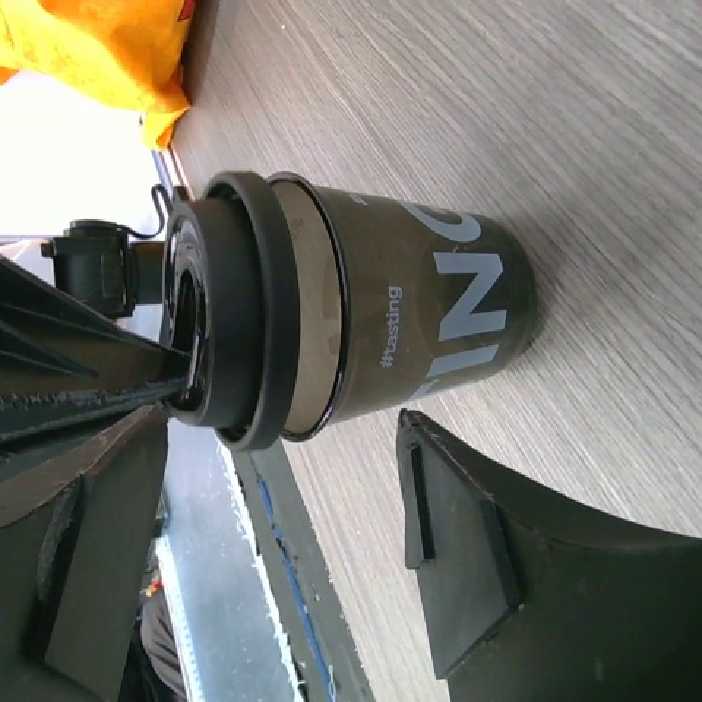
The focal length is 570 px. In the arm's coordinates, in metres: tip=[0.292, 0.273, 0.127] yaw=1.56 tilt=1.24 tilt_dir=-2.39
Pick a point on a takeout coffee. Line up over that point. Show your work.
Takeout coffee: at (404, 315)
Spot straight below the gripper: (574, 386)
Error right in the image ≈ -0.005 m
Error up in the image ≈ 0.026 m
Image right, in the arm's axes = (cos(yaw), sin(yaw)) = (cos(1.56), sin(1.56)) = (0.011, 1.000)
Image up, in the arm's axes = (-sin(yaw), cos(yaw)) = (-1.000, 0.011)
Move = error right × image right + error up × image up = -0.005 × (0.011, 1.000) + 0.026 × (-1.000, 0.011) = (-0.026, -0.005) m
New position = tip + move = (0.292, 0.273) + (-0.026, -0.005) = (0.266, 0.268) m
Length of the move = √((-0.026)² + (-0.005)²) = 0.026 m
Already lined up (within 0.02 m)? 0.026 ≥ 0.02, so no
